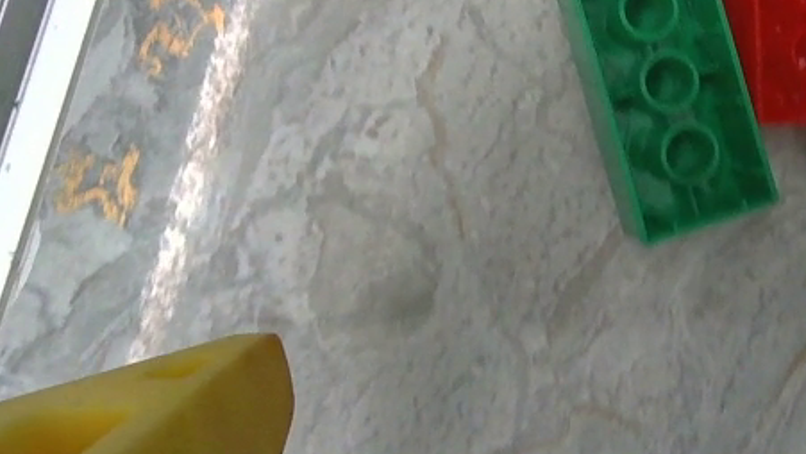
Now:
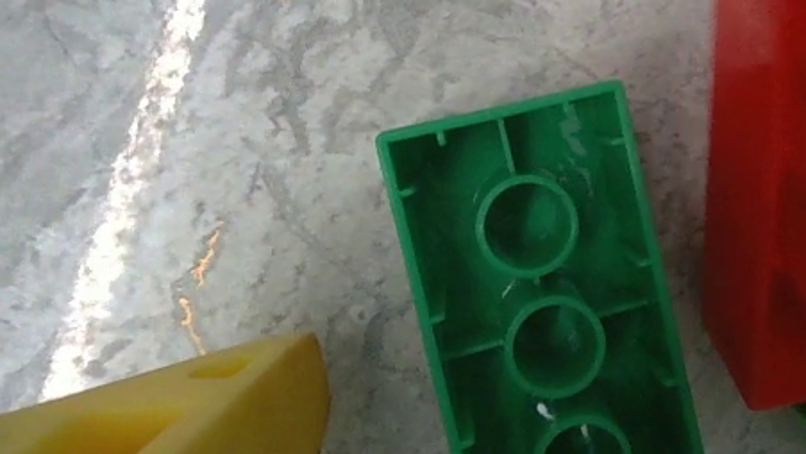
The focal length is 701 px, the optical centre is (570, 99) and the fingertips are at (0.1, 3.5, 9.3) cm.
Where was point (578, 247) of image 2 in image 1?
[679, 21]
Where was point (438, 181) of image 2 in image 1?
out of view
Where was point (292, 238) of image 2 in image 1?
[487, 49]
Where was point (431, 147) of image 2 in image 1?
out of view
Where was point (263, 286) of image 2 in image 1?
[471, 80]
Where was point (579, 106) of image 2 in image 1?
out of view
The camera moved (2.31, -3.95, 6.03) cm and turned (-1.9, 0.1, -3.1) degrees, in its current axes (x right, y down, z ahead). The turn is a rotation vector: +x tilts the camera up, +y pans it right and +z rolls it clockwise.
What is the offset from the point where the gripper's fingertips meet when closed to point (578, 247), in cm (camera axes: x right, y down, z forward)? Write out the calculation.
In image 1: (679, 21)
Lens distortion: small
Corrected for the turn = (679, 21) rotated by (1.9, -0.1, 3.1) degrees = (683, 3)
Shift in y = 3 - 247 = -244 px
Pixels from centre = 3 - 99 = -96 px
Depth = (focal length * move down - pixels from centre * move ahead) / shift = (701 * (-3.95) - (-96) * 6.03) / (-244) = (-2768.95 - (-578.88)) / (-244) = -2190.07 / (-244) = 9.0 cm
Right of the camera = (x - centre x) * depth / focal length = (578 - 570) * 9.0 / 701 = 0.1 cm
Down from the camera = (y - centre y) * depth / focal length = (247 - 99) * 9.0 / 701 = 1.9 cm
From the fingertips = (right, down, depth) - fingertips = (0.1, 1.9, 9.0) - (0.1, 3.5, 9.3) = (0.0, -1.6, -0.3) cm
Between the fingers? maybe
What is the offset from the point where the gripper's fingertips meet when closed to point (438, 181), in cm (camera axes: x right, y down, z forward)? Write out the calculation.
In image 1: out of view, so can't triangulate
Depth by eye: about 9.6 cm
Right of the camera = (x - centre x) * depth / focal length = (438 - 570) * 9.6 / 701 = -1.8 cm
Down from the camera = (y - centre y) * depth / focal length = (181 - 99) * 9.6 / 701 = 1.1 cm
From the fingertips = (right, down, depth) - fingertips = (-1.8, 1.1, 9.6) - (0.1, 3.5, 9.3) = (-1.9, -2.4, 0.3) cm
Between the fingers? no
